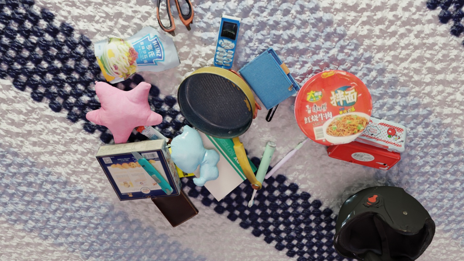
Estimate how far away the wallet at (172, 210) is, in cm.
101.3
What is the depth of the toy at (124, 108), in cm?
84.4
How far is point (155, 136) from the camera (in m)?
0.897
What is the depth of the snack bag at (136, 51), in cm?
81.6
